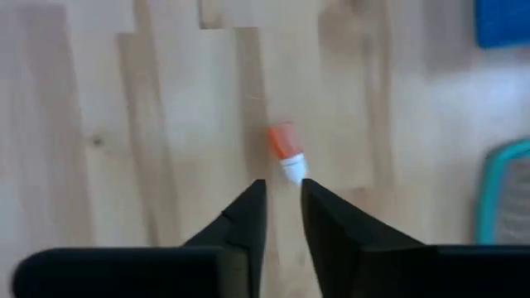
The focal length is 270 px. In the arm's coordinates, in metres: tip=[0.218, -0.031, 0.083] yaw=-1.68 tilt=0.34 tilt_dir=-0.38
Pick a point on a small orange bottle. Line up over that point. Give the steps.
Small orange bottle: at (286, 147)
Spot straight below the gripper: (266, 168)
Gap right in the image ≈ 0.012 m
Gap up in the image ≈ 0.016 m
Image right, in the arm's axes = (cos(yaw), sin(yaw)) = (cos(-1.68), sin(-1.68)) = (-0.109, -0.994)
Image up, in the arm's axes = (-sin(yaw), cos(yaw)) = (0.994, -0.109)
Move = gap right × image right + gap up × image up = 0.012 × (-0.109, -0.994) + 0.016 × (0.994, -0.109) = (0.015, -0.014) m
New position = tip + move = (0.218, -0.031) + (0.015, -0.014) = (0.233, -0.045) m
Length of the move = √(0.015² + (-0.014)²) = 0.021 m
Lined up already (within 0.02 m)? 0.021 ≥ 0.02, so no
